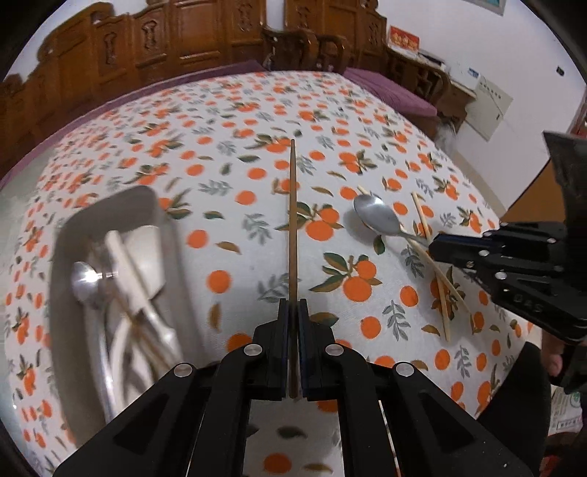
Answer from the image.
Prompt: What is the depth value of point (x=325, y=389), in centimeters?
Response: 6.4 cm from the camera.

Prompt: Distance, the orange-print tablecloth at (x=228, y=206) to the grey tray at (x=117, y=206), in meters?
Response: Best guess: 0.114 m.

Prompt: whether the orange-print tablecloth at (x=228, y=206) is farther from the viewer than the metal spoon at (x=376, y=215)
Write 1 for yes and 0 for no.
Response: 1

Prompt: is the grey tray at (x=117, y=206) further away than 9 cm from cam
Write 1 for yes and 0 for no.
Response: 1

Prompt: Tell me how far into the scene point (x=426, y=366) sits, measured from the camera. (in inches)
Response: 6.3 in, roughly.

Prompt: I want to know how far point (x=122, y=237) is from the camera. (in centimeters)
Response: Looks like 18.4 cm.

